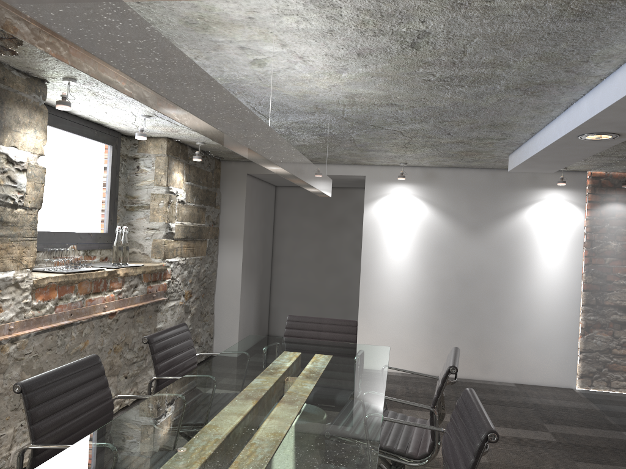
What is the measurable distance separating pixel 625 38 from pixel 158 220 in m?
3.69

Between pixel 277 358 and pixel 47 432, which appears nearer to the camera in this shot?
pixel 47 432

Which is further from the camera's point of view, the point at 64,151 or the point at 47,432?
the point at 64,151

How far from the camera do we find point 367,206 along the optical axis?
5.69 m

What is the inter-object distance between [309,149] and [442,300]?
2085 mm

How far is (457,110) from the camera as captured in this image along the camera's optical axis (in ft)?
10.3

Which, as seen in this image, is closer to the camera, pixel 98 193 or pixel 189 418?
pixel 189 418

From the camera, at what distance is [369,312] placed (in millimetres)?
5677

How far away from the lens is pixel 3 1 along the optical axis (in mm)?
621

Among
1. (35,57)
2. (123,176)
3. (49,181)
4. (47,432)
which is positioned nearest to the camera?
(47,432)

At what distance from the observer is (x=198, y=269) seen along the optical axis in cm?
537

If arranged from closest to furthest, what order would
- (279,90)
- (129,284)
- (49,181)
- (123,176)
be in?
(279,90) < (49,181) < (129,284) < (123,176)

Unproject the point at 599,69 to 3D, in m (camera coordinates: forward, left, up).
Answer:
(2.31, -1.22, 0.70)

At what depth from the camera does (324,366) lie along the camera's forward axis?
2.78 metres

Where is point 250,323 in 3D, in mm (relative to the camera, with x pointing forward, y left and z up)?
(6361, 735, -1044)

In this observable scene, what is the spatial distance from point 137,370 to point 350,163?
9.49ft

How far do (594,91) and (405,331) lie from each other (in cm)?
350

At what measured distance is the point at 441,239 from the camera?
18.3 ft

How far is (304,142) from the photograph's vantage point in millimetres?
4525

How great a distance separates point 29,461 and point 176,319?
3.13 metres

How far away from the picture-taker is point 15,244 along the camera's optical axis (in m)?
2.83

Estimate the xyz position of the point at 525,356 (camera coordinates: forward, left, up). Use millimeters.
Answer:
(5421, -2124, -1220)

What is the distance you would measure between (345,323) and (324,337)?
161 millimetres
